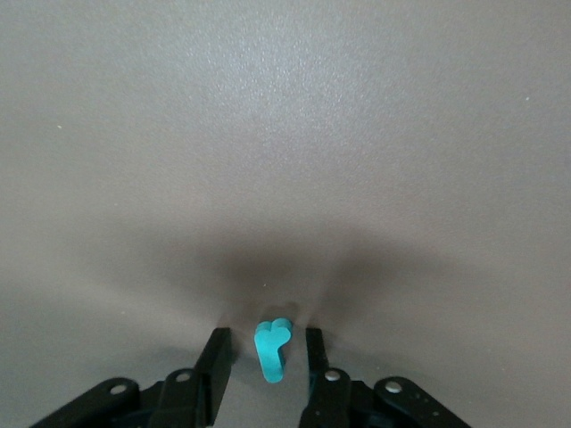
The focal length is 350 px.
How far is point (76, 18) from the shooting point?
13.5cm

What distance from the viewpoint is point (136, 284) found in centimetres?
15.0

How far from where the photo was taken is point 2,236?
147mm

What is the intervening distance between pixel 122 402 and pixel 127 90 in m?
0.114

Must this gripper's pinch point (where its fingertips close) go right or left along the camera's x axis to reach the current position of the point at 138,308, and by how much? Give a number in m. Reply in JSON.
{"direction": "left", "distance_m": 0.055}

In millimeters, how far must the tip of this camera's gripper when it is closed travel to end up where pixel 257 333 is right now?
24

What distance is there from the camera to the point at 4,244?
0.148 m

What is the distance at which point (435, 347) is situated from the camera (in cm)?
15.3

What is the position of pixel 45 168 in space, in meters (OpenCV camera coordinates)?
(-0.102, -0.021, 0.143)

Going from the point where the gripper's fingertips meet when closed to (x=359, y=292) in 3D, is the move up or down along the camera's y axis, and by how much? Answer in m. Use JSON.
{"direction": "up", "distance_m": 0.030}

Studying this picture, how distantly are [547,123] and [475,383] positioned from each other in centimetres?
11.7

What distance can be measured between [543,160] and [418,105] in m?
0.057

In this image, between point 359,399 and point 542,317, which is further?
point 542,317

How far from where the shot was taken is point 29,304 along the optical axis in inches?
5.96

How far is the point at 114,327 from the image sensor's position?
0.153 meters

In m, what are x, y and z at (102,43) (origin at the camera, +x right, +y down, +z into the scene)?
(-0.074, -0.069, 0.136)

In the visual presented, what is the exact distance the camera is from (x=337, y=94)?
138 millimetres

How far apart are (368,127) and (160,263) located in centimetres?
10.5

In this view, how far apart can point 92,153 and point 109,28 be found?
1.97 inches

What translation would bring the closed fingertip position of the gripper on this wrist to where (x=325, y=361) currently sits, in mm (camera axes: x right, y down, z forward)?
(24, -8, -35)

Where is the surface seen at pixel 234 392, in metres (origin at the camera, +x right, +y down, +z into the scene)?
(-0.025, 0.080, 0.157)

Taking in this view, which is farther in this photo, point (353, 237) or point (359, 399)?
point (353, 237)

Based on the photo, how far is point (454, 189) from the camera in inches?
5.65

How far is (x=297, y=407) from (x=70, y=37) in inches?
7.24

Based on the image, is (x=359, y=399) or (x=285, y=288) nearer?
(x=359, y=399)
